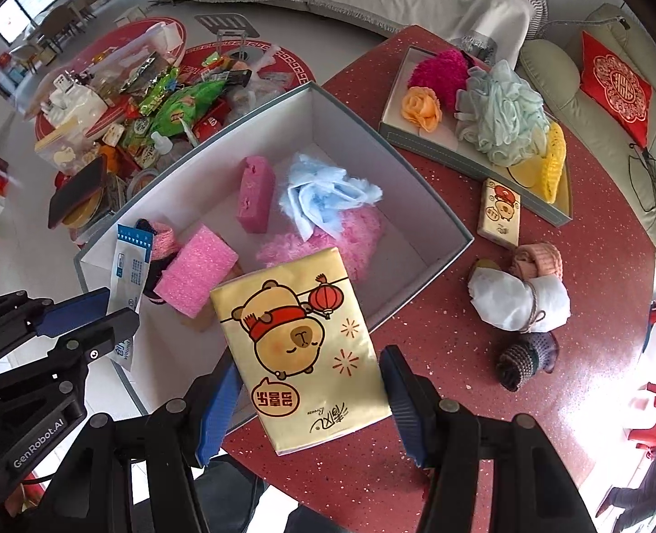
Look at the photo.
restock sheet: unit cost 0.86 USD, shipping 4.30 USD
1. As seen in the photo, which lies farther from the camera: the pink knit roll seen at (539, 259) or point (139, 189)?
My answer is point (139, 189).
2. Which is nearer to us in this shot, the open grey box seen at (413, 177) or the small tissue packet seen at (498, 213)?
Looks like the open grey box.
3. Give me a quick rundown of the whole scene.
A black gripper is holding a cream-yellow packet with a cartoon bear over an open box containing sponges and bath puffs. The box sits on a speckled red table beside a second tray of puffs, a smaller bear packet and some rolled fabric items. Behind it are a cluttered table of snacks and containers, plus a pale green sofa with a red cushion.
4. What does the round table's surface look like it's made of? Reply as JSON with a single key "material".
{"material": "speckled red stone or stone-like laminate"}
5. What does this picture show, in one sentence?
A robot-style gripper holds a cartoon-printed packet above a box of soft bath items on a red table in a home-like room.
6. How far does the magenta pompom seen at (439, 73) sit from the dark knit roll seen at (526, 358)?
That's roughly 35.2 centimetres.
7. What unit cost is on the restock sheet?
The unit cost is 0.86 USD.
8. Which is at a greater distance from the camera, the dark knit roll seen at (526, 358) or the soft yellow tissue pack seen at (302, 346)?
Looks like the dark knit roll.
